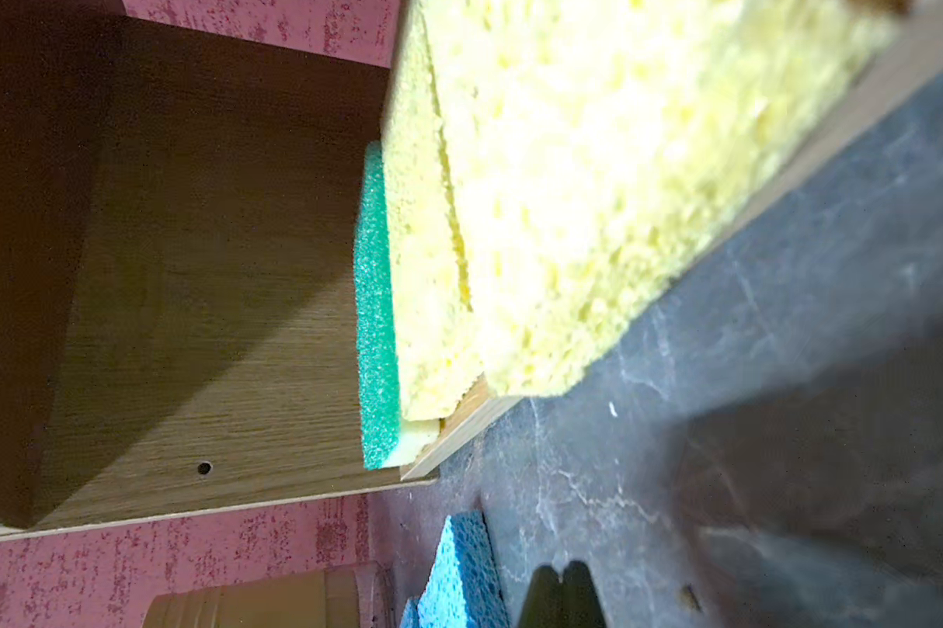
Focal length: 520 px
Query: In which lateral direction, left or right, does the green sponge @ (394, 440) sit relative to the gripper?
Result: Left.
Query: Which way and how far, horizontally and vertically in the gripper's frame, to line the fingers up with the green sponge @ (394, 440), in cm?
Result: Left: 5.4 cm; down: 4.1 cm.
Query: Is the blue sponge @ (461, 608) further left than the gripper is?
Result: Yes.
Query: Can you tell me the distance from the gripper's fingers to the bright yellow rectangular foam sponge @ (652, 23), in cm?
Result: 8.7 cm.
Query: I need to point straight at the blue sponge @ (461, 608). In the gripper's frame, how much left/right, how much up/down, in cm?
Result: Left: 3.0 cm; down: 8.9 cm.
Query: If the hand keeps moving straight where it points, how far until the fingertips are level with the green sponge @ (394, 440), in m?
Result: 0.085 m.
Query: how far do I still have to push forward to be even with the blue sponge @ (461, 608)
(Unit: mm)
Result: 57 mm.
